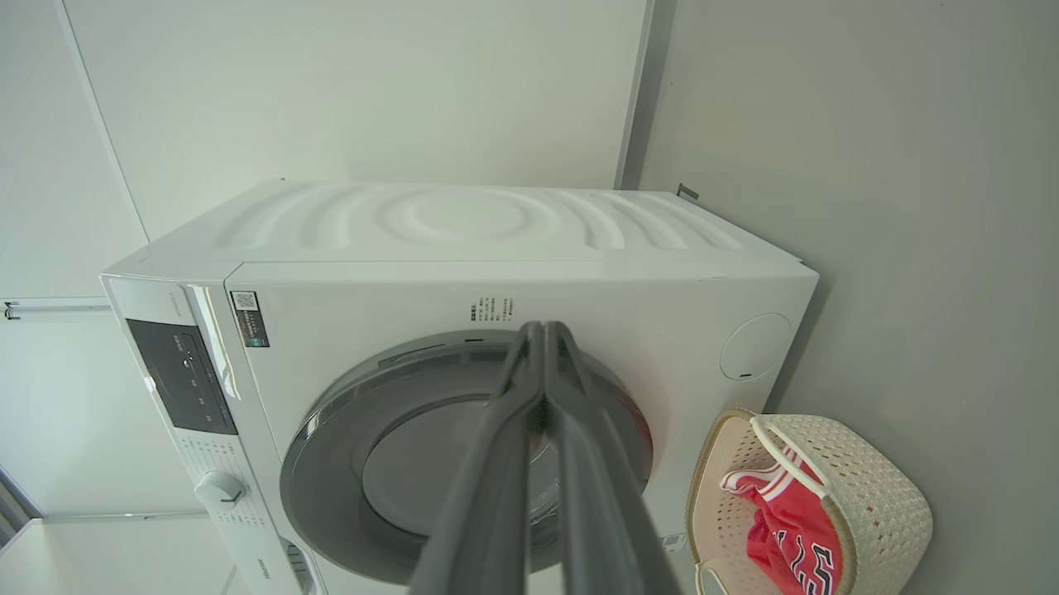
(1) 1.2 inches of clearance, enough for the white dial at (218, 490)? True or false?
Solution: false
